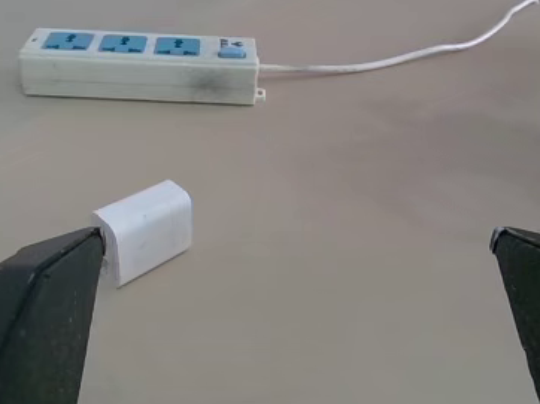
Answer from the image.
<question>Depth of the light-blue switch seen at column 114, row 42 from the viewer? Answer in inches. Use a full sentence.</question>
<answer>Along the camera's viewing axis, the light-blue switch seen at column 114, row 42 is 17.1 inches out.</answer>
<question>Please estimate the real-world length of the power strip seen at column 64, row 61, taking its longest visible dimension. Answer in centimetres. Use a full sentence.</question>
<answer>The true length of the power strip seen at column 64, row 61, not its pixel size, is 17.0 centimetres.</answer>
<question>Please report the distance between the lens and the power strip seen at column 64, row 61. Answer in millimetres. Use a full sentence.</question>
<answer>In this image, the depth of the power strip seen at column 64, row 61 is roughly 414 millimetres.</answer>
